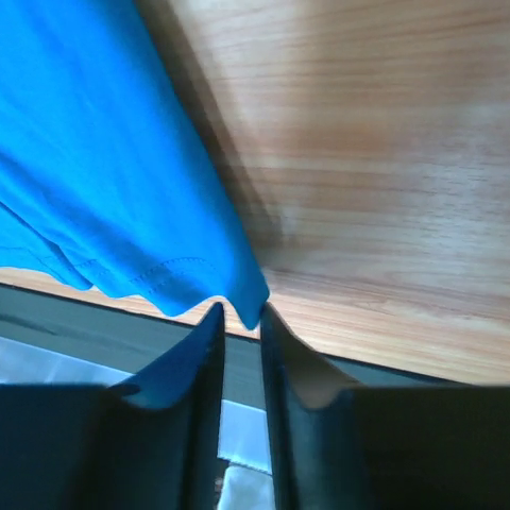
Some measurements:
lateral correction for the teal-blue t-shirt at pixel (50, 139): Left
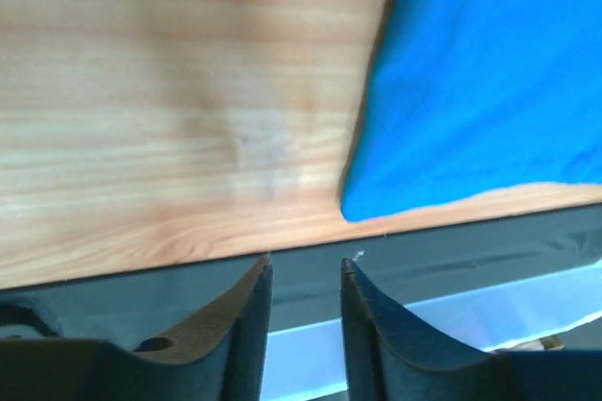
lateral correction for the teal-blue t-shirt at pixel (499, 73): Right
